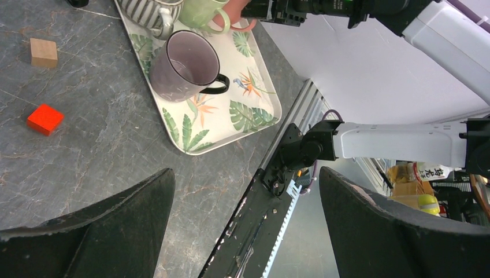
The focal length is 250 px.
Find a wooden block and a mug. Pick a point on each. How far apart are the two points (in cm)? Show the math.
Wooden block: at (43, 48), depth ≈ 30.4 cm
Mug: at (196, 56), depth ≈ 41.3 cm
Offset in the image plane ≈ 16.8 cm
Depth offset = 41.3 - 30.4 = 10.9 cm
Straight-line distance = sqrt(offset in the image plane^2 + depth offset^2) = sqrt(16.8^2 + 10.9^2) = 20.0 cm
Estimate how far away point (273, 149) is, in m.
0.573
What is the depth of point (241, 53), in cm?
58.0
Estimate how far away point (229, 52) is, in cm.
55.3
